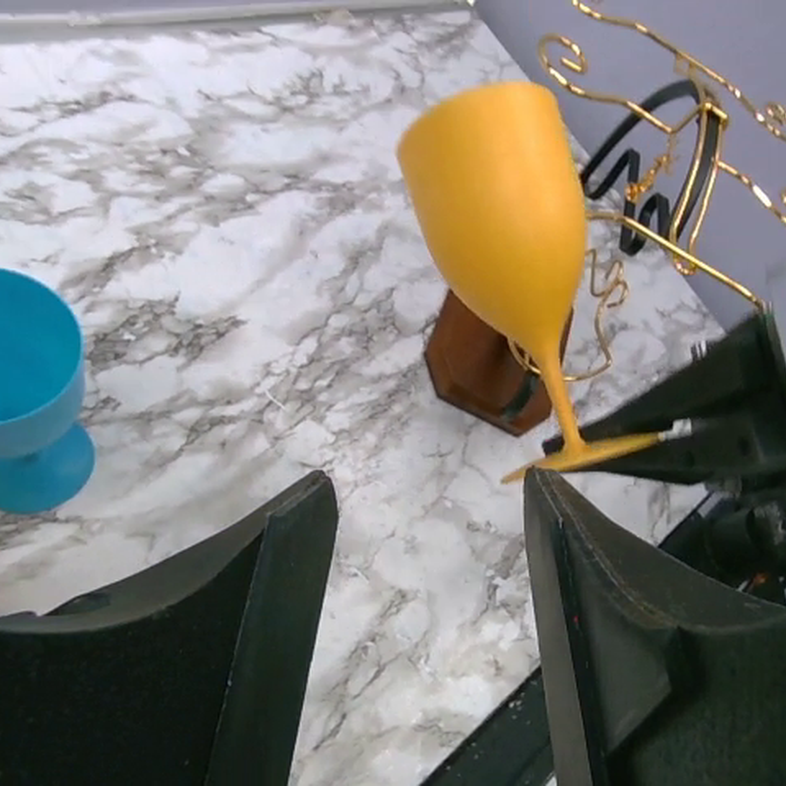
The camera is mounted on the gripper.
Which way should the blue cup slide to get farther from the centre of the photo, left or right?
left
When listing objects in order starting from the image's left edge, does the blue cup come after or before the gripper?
before
